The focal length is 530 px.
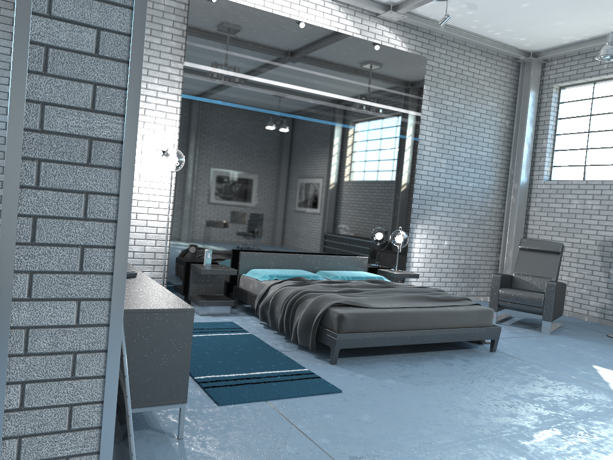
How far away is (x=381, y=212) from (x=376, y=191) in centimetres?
30

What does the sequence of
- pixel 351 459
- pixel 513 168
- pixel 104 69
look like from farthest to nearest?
pixel 513 168
pixel 351 459
pixel 104 69

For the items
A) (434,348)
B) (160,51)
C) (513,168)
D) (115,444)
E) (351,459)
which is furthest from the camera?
(513,168)

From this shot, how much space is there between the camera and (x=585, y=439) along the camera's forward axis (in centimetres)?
321

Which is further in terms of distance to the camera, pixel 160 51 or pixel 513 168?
pixel 513 168

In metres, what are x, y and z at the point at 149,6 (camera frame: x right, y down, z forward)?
(-1.70, -2.42, 5.74)

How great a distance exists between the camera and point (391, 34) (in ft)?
24.0

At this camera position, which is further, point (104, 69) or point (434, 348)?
point (434, 348)

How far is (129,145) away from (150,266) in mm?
4743

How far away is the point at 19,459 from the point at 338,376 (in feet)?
9.33

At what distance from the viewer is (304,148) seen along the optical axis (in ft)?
21.8

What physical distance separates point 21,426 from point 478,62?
26.8 feet

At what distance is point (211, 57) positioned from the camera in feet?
19.6

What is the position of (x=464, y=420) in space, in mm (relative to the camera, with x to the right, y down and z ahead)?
(992, 1199, 3337)

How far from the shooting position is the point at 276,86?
20.9 feet

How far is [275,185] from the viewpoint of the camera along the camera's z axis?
6.48 metres

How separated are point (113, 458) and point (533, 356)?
4.30 m

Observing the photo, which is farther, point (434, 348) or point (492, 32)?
point (492, 32)

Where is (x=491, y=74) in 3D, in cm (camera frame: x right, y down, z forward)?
(289, -243, 831)

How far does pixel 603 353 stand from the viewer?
561 centimetres

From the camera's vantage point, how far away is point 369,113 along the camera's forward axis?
707 centimetres

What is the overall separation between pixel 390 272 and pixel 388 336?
253cm

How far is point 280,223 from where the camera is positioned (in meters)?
6.56
